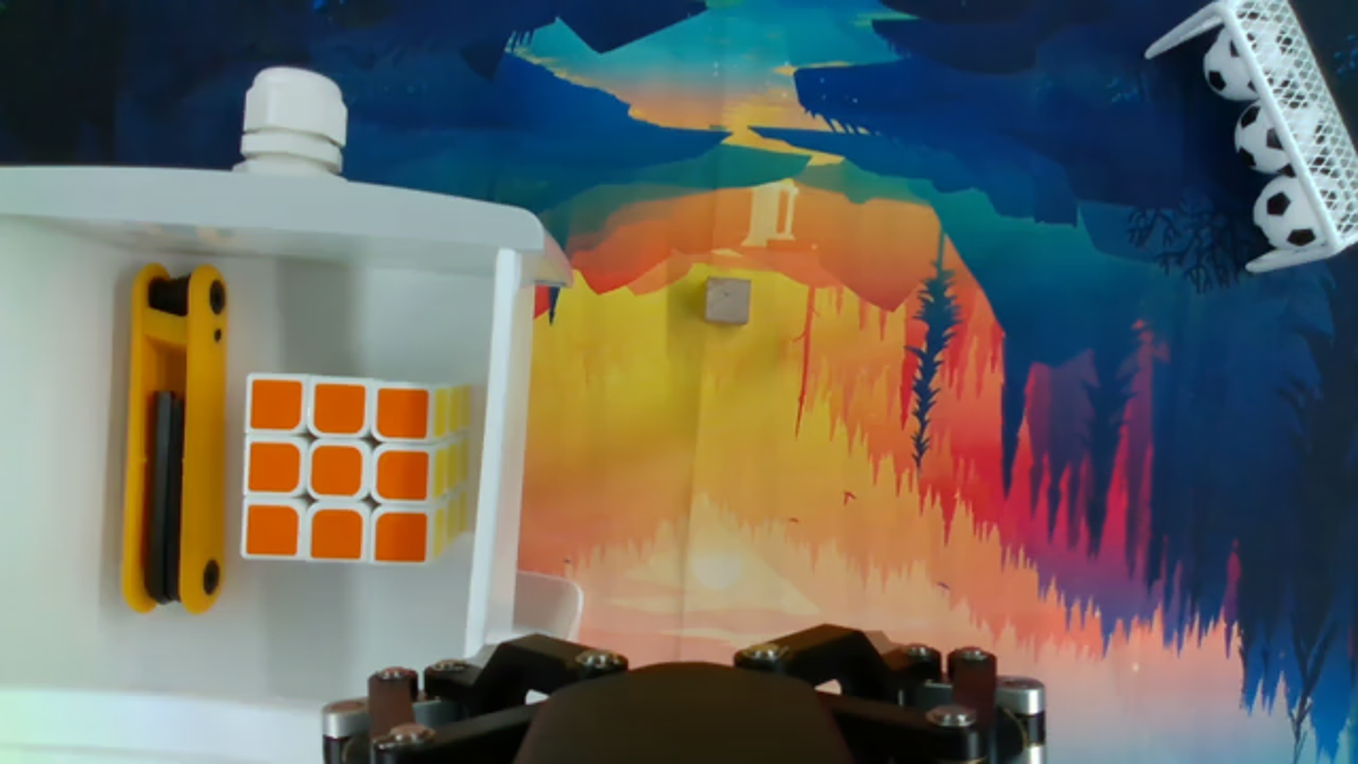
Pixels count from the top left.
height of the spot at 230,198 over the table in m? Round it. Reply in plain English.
Relative to the table, the height of the spot at 230,198 is 0.19 m.
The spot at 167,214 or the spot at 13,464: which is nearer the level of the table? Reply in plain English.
The one that's lower is the spot at 13,464.
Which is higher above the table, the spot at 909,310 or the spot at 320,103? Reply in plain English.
The one that's higher is the spot at 320,103.
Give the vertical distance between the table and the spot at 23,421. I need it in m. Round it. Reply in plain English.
Measured up from the table, the spot at 23,421 is at 0.15 m.
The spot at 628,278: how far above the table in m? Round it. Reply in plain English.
Measured up from the table, the spot at 628,278 is at 0.00 m.
